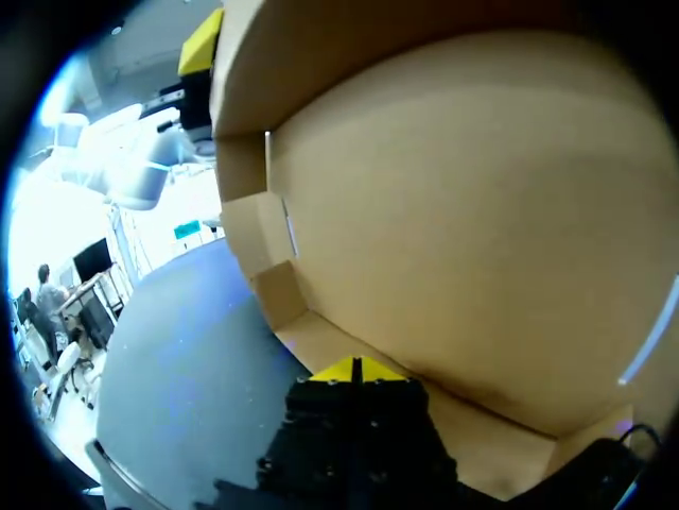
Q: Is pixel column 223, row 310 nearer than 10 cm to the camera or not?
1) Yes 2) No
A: 2) No
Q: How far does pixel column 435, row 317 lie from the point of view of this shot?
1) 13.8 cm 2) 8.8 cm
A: 2) 8.8 cm
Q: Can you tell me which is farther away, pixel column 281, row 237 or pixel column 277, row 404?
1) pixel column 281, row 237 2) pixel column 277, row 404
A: 1) pixel column 281, row 237
